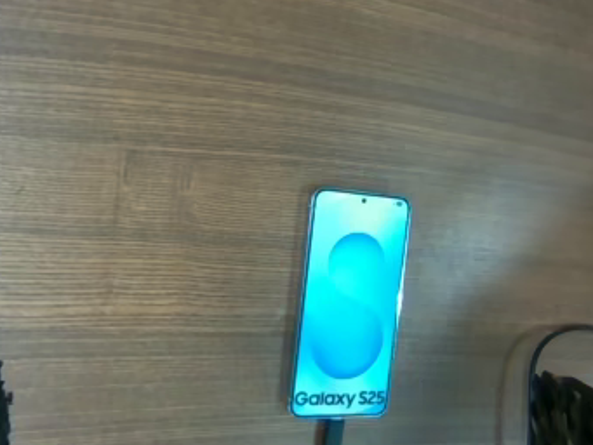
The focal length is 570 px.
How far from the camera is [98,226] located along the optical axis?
12.32 inches

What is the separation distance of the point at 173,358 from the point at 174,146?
0.125 m

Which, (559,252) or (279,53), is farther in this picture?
(559,252)

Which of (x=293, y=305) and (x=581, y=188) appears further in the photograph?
(x=581, y=188)

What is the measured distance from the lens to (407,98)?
1.251 ft

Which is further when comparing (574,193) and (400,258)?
(574,193)

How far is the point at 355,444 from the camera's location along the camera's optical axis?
0.386m

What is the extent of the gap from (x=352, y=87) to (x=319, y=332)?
0.159 m

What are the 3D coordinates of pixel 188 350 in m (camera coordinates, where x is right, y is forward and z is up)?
(-0.065, 0.338, -0.076)

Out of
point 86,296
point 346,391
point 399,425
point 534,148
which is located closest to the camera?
point 86,296

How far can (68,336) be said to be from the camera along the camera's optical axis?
1.022 ft

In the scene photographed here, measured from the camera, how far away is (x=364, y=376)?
37.4 cm

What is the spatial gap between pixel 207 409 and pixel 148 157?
0.511 ft

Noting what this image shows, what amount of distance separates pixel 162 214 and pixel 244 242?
53 mm

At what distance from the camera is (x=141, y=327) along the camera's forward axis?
1.069ft

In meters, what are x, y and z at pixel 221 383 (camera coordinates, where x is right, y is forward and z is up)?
(-0.046, 0.347, -0.098)

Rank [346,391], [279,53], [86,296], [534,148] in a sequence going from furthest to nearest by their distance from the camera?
1. [534,148]
2. [346,391]
3. [279,53]
4. [86,296]

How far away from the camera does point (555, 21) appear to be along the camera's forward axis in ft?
1.392

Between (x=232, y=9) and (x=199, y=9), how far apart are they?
2.0cm

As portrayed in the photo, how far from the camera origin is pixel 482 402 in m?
0.424

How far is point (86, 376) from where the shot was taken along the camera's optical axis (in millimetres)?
316

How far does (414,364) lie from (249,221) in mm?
158

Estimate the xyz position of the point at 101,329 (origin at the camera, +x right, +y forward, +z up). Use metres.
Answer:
(-0.110, 0.318, -0.060)
